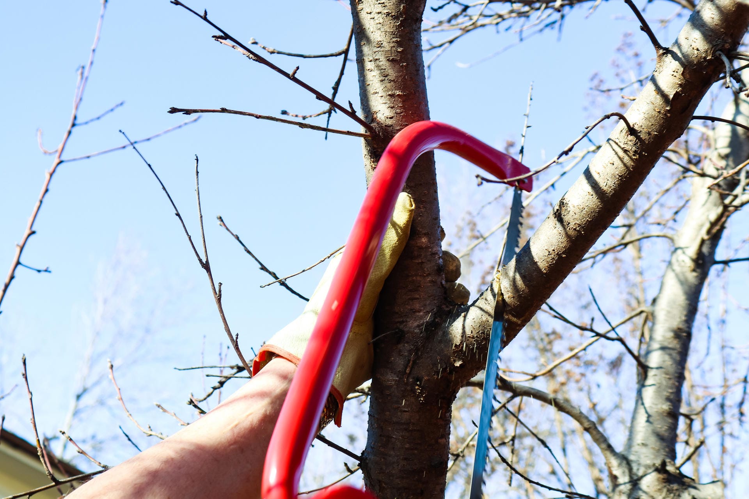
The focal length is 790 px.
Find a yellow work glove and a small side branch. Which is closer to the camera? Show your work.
Yellow work glove: at (362, 318), depth ≈ 68.0 cm
Small side branch: at (201, 260), depth ≈ 76.6 cm
Depths: 68.0 < 76.6
Closer to the camera: yellow work glove
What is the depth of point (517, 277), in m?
0.643
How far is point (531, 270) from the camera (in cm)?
63.6
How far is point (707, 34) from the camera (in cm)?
58.0
